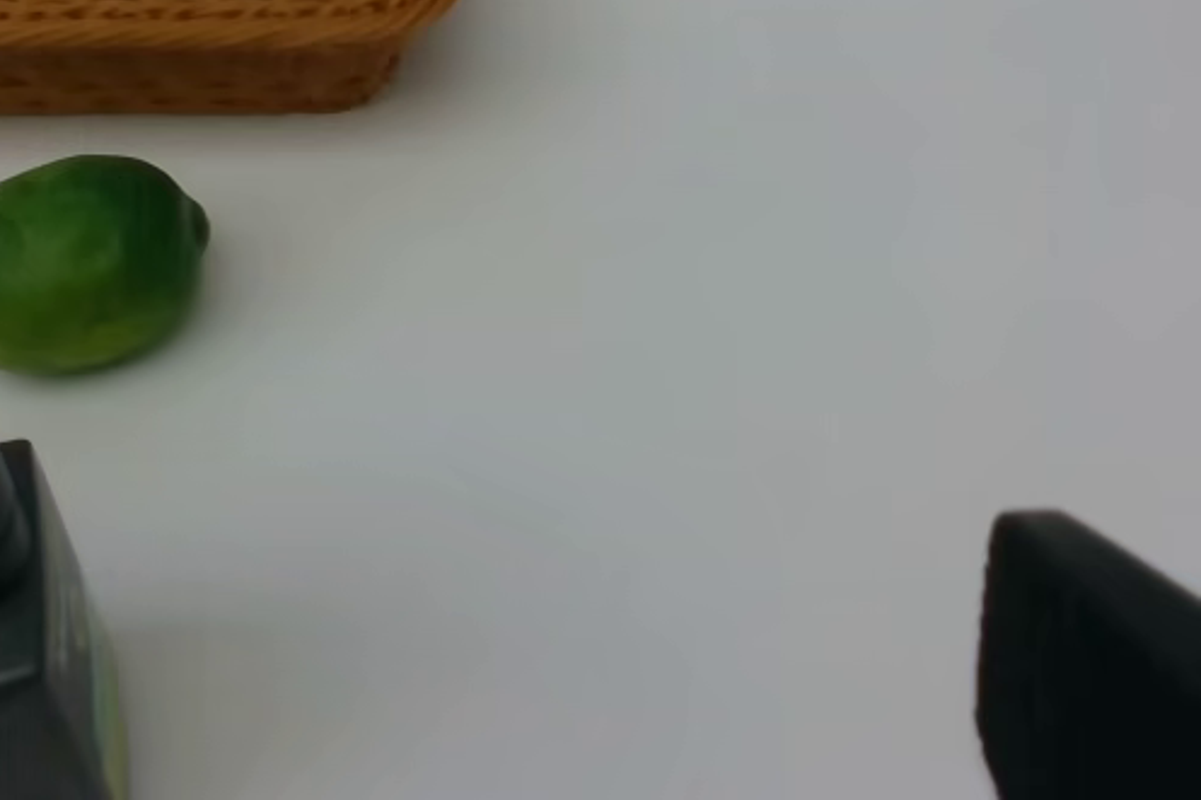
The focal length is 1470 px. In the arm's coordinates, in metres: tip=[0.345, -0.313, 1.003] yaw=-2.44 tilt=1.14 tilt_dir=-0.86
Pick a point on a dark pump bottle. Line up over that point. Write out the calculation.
Dark pump bottle: at (15, 607)
Spot straight below the gripper: below the image
Error right in the image: about -0.085 m
Error up in the image: about 0.087 m
Image right, in the arm's axes = (cos(yaw), sin(yaw)) = (cos(-2.44), sin(-2.44)) = (-0.764, -0.645)
Image up, in the arm's axes = (-sin(yaw), cos(yaw)) = (0.645, -0.764)
Move = error right * image right + error up * image up = -0.085 * (-0.764, -0.645) + 0.087 * (0.645, -0.764) = (0.121, -0.012) m
New position = tip + move = (0.345, -0.313) + (0.121, -0.012) = (0.466, -0.325) m
Distance to move = sqrt(0.121^2 + (-0.012)^2) = 0.122 m
Lined up before the move (within 0.02 m)? 0.122 >= 0.02, so no
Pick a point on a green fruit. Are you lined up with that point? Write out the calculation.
Green fruit: at (68, 264)
Spot straight below the gripper: below the image
Error right in the image: about -0.107 m
Error up in the image: about 0.234 m
Image right, in the arm's axes = (cos(yaw), sin(yaw)) = (cos(-2.44), sin(-2.44)) = (-0.764, -0.645)
Image up, in the arm's axes = (-sin(yaw), cos(yaw)) = (0.645, -0.764)
Move = error right * image right + error up * image up = -0.107 * (-0.764, -0.645) + 0.234 * (0.645, -0.764) = (0.233, -0.110) m
New position = tip + move = (0.345, -0.313) + (0.233, -0.110) = (0.578, -0.423) m
Distance to move = sqrt(0.233^2 + (-0.110)^2) = 0.258 m
Lined up (within 0.02 m)? 0.258 >= 0.02, so no
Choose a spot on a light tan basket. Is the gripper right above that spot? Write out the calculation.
Light tan basket: at (68, 73)
Spot straight below the gripper: below the image
Error right in the image: about -0.126 m
Error up in the image: about 0.341 m
Image right, in the arm's axes = (cos(yaw), sin(yaw)) = (cos(-2.44), sin(-2.44)) = (-0.764, -0.645)
Image up, in the arm's axes = (-sin(yaw), cos(yaw)) = (0.645, -0.764)
Move = error right * image right + error up * image up = -0.126 * (-0.764, -0.645) + 0.341 * (0.645, -0.764) = (0.316, -0.179) m
New position = tip + move = (0.345, -0.313) + (0.316, -0.179) = (0.661, -0.492) m
Distance to move = sqrt(0.316^2 + (-0.179)^2) = 0.363 m
Lined up (within 0.02 m)? 0.363 >= 0.02, so no
